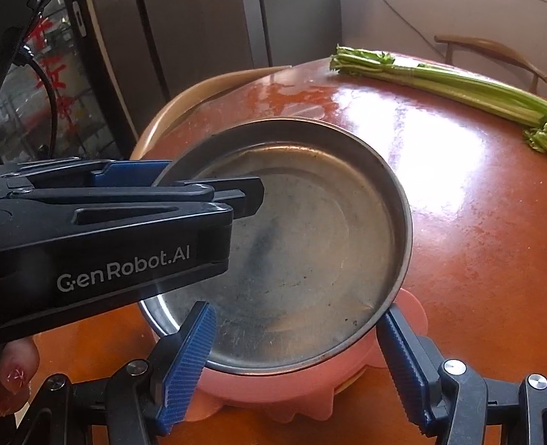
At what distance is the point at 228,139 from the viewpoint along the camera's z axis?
16.6cm

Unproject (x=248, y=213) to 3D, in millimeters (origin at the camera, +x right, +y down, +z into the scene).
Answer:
(-12, -4, 140)

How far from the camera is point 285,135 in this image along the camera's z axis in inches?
6.48

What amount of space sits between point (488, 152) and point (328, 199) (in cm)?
27.9

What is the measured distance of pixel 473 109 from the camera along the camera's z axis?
362 mm

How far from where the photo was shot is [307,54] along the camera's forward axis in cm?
98.1

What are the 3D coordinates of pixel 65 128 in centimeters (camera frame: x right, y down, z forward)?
(-111.0, -49.4, 125.7)

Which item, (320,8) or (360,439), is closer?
(360,439)

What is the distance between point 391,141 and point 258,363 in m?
0.294

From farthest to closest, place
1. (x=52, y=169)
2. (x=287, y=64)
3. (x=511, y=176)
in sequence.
1. (x=287, y=64)
2. (x=511, y=176)
3. (x=52, y=169)

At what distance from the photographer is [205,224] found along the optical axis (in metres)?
0.076

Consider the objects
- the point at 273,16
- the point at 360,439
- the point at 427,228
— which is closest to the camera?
the point at 360,439

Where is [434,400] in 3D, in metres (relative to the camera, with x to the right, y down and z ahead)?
(0.040, 0.046, 0.059)

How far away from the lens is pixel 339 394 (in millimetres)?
156

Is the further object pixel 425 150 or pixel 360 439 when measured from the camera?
pixel 425 150

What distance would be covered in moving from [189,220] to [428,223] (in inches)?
8.76

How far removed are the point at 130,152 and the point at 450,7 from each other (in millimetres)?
1787

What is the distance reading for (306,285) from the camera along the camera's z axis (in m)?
0.133

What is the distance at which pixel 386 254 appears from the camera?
12.6 cm

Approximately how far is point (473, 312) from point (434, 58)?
48.81 inches

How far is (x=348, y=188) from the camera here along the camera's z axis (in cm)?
14.9

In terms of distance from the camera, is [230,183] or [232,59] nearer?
[230,183]

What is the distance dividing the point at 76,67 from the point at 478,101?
168.3 cm
